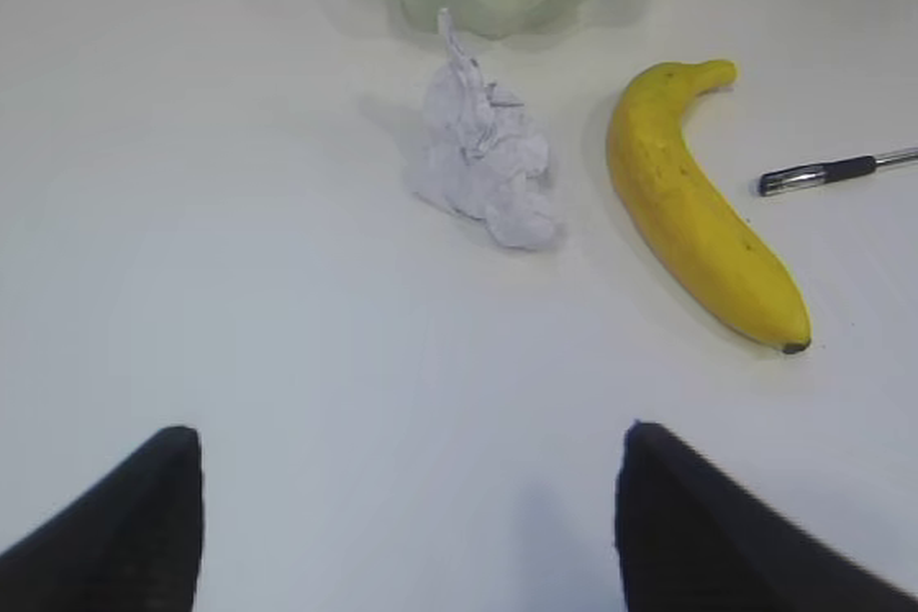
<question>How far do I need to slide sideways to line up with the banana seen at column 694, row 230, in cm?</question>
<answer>13.9 cm right, more or less.</answer>
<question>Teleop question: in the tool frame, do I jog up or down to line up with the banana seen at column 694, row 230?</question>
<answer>Shift down.</answer>
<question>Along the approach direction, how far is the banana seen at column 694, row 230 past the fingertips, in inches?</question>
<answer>10.5 in in the pointing direction.</answer>
